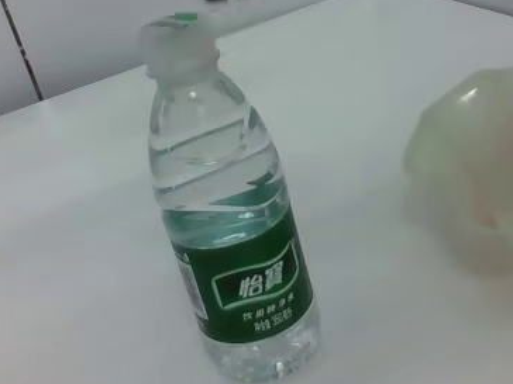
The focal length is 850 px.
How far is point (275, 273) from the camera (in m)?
0.385
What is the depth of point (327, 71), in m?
0.784
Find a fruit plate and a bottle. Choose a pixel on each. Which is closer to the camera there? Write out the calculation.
Fruit plate: at (464, 152), depth ~ 51.4 cm
Bottle: at (223, 197), depth ~ 36.3 cm
Comparison: 36.3 < 51.4
Closer: bottle
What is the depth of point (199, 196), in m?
0.362
